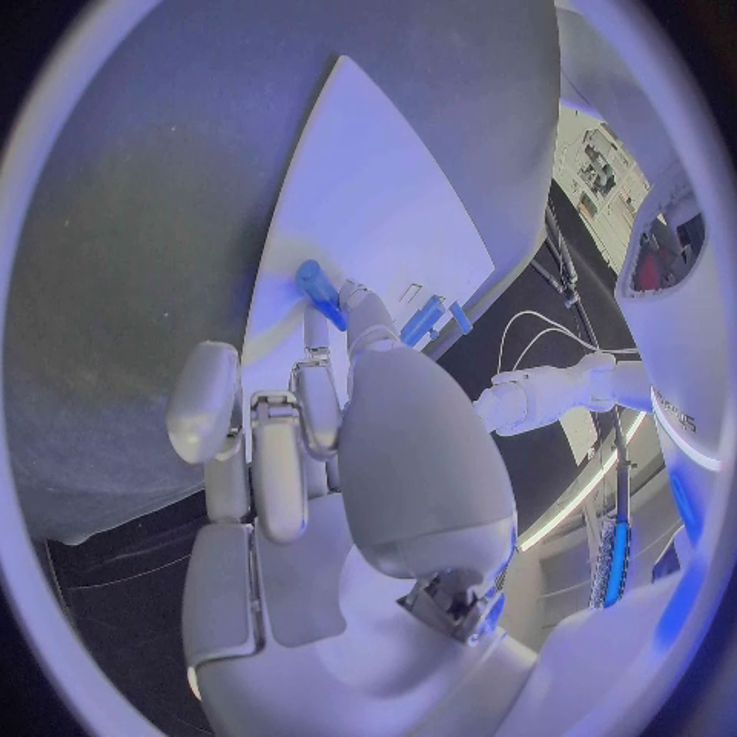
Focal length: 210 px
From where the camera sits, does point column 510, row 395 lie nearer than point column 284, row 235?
no
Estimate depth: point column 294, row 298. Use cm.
approx. 11.4 cm
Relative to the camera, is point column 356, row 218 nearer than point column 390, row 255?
yes
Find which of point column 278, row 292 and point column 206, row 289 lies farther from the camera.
point column 278, row 292
